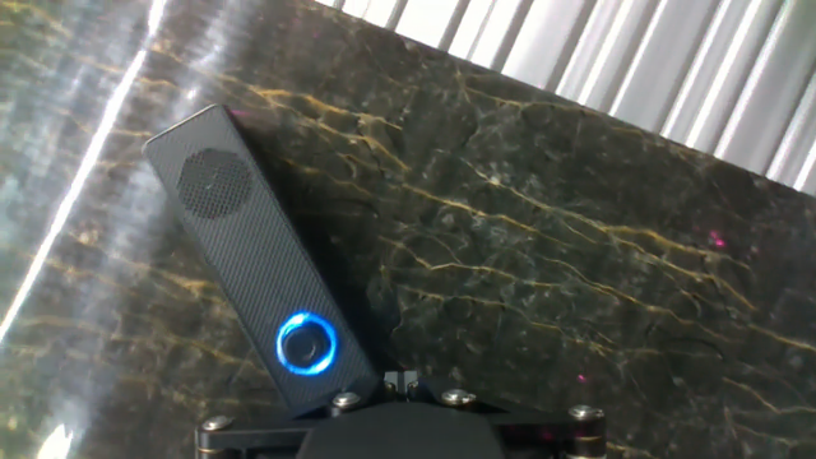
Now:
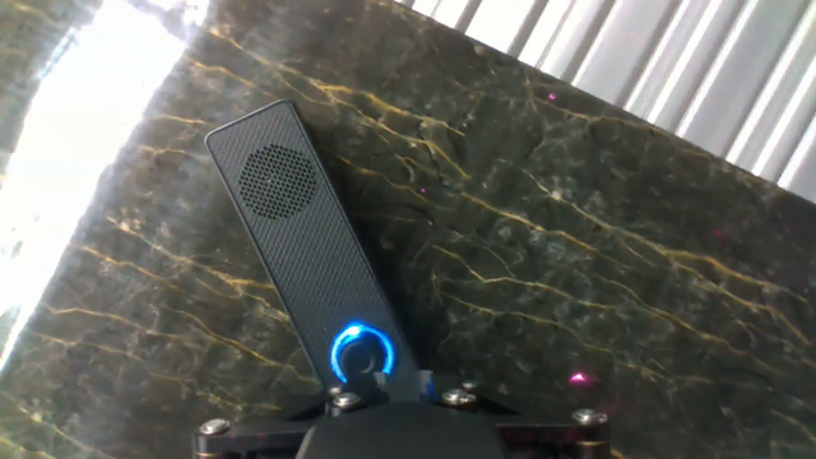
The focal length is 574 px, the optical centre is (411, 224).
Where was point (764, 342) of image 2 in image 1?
[710, 310]
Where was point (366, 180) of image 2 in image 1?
[310, 178]
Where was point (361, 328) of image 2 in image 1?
[304, 319]
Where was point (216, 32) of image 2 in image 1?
[157, 48]
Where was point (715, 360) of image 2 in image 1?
[662, 331]
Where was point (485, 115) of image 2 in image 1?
[420, 108]
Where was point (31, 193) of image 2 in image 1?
out of view
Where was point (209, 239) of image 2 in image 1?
[164, 244]
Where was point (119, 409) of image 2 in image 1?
[90, 414]
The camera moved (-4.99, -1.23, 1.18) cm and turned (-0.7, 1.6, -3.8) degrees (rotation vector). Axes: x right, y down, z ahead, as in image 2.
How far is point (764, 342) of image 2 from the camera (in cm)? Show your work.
Match in image 1: (710, 310)
Lens distortion: small
Without the rotation = (710, 310) rotated by (0.7, -1.6, 3.8) degrees = (683, 320)
Disparity in x = 683 − 764 = -81 px
Pixels from centre = 683 − 411 = 272 px
Depth = (focal length × move right − pixels from centre × move ahead) ÷ disparity = (574 × (-4.99) − 272 × 1.18) ÷ (-81) = (-2864.26 − 320.96) ÷ (-81) = -3185.22 ÷ (-81) = 39.3 cm
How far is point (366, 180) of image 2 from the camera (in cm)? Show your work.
Match in image 1: (310, 178)
Lens distortion: small
Without the rotation = (310, 178) rotated by (0.7, -1.6, 3.8) degrees = (297, 164)
Disparity in x = 297 − 366 = -69 px
Pixels from centre = 297 − 411 = -114 px
Depth = (focal length × move right − pixels from centre × move ahead) ÷ disparity = (574 × (-4.99) − (-114) × 1.18) ÷ (-69) = (-2864.26 − (-134.52)) ÷ (-69) = -2729.74 ÷ (-69) = 39.6 cm
